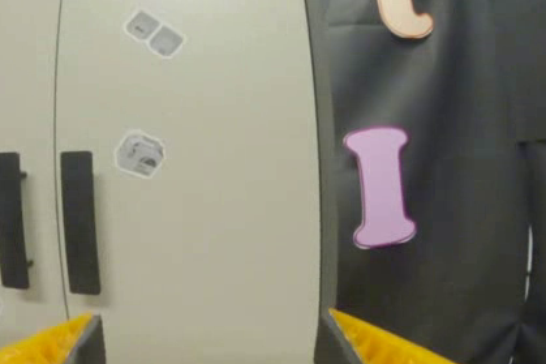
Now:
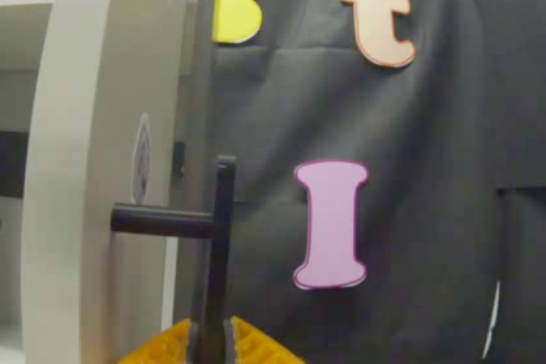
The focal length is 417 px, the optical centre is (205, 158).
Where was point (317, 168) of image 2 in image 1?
[363, 136]
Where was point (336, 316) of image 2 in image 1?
[391, 272]
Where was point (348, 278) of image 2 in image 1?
[401, 235]
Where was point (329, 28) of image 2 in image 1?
[354, 6]
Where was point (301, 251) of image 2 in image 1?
[357, 213]
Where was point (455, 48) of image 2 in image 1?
[467, 17]
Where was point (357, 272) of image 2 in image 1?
[408, 228]
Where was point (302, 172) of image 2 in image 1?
[351, 141]
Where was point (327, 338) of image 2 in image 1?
[385, 294]
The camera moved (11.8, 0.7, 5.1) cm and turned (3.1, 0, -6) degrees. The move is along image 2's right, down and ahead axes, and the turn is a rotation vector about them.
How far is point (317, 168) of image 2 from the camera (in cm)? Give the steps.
In image 1: (363, 136)
Lens distortion: too large to triangulate
Estimated depth ≈ 79.2 cm
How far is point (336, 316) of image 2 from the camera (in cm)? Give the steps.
In image 1: (391, 272)
Lens distortion: too large to triangulate
Estimated depth ≈ 75.9 cm
